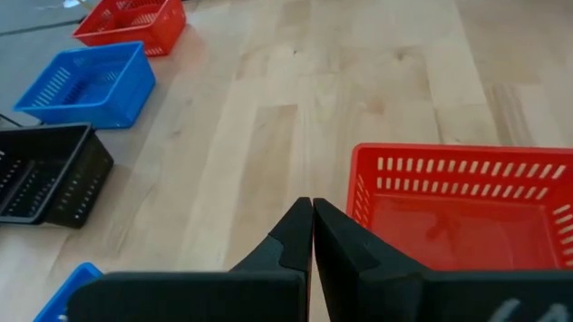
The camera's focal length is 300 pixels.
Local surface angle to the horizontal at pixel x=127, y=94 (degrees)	78
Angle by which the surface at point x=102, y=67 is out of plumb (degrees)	8
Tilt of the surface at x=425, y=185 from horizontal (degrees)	79
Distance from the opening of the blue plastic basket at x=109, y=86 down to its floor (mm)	49
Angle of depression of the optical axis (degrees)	55
